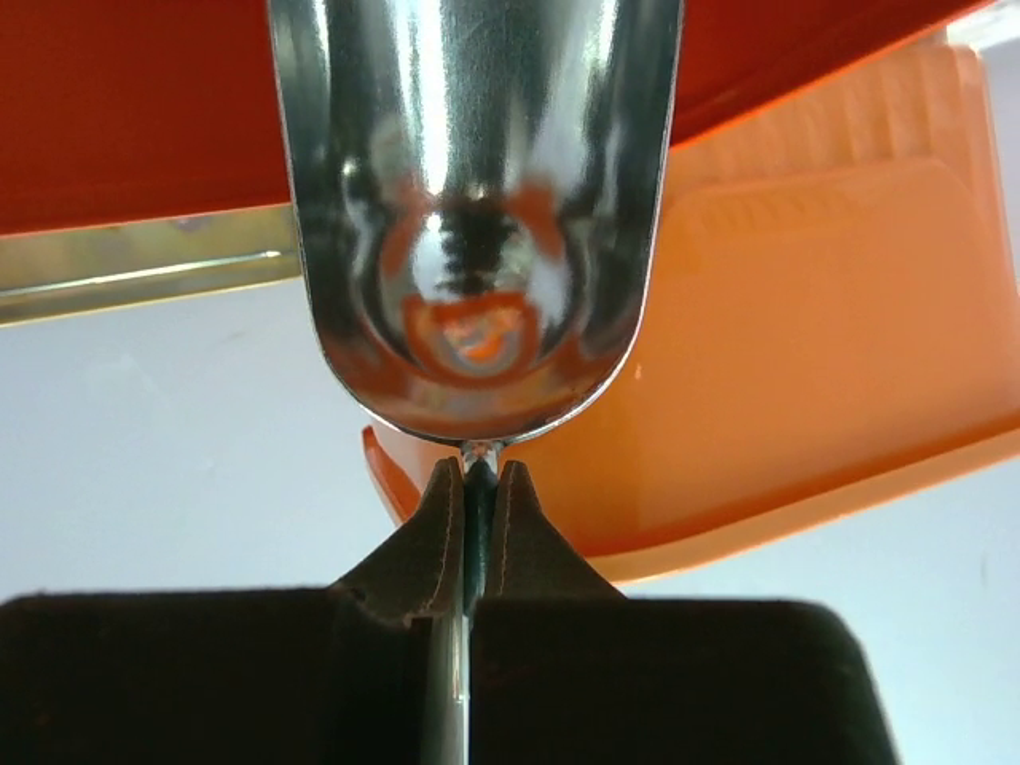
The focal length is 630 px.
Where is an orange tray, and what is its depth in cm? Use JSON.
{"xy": [823, 367], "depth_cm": 19.3}
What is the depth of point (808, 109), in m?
0.193
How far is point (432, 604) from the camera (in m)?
0.039
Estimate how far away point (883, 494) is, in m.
0.196
